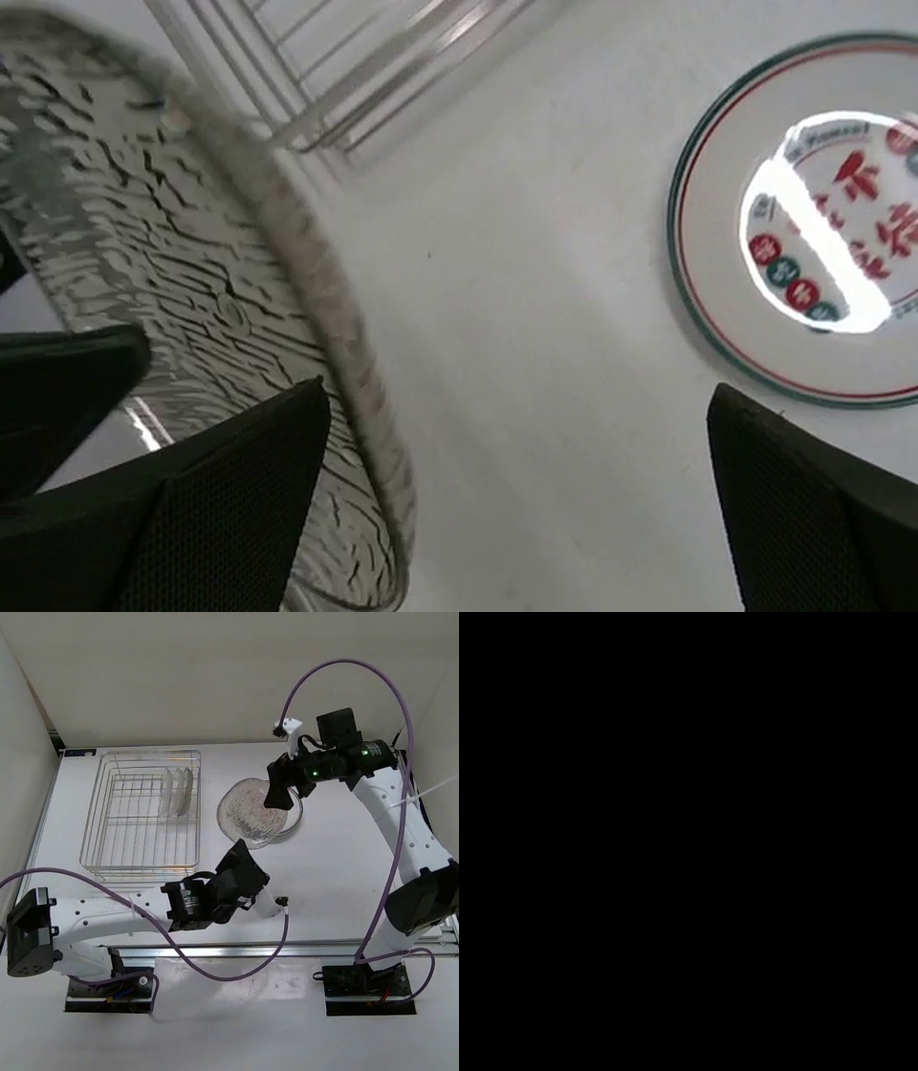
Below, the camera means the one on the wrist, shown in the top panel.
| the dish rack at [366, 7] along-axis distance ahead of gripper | 0.360 meters |
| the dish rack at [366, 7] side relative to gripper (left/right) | Left |
